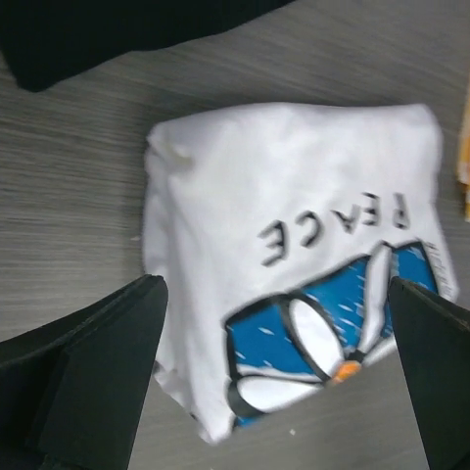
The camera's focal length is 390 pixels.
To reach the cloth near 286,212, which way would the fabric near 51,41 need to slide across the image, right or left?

right

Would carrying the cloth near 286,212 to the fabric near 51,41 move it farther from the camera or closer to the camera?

closer

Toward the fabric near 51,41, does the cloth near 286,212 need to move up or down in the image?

up

